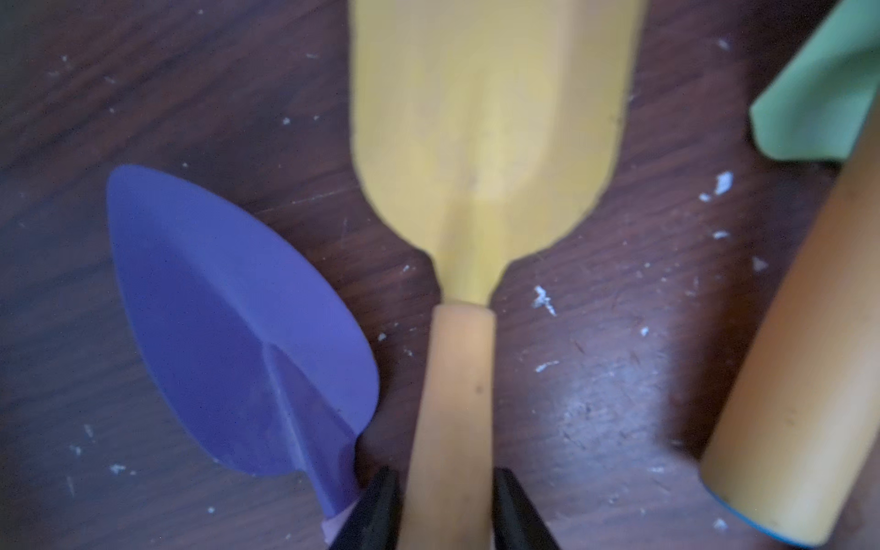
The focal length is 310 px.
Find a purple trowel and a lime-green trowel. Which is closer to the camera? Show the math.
Purple trowel: at (255, 348), depth ≈ 10.7 cm
Lime-green trowel: at (799, 425), depth ≈ 7.4 cm
Depths: 7.4 < 10.7
Answer: lime-green trowel
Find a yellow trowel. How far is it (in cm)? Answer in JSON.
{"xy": [490, 86], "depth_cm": 8.5}
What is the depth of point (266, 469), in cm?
11.0
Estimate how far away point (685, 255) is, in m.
0.092
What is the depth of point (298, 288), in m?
0.099
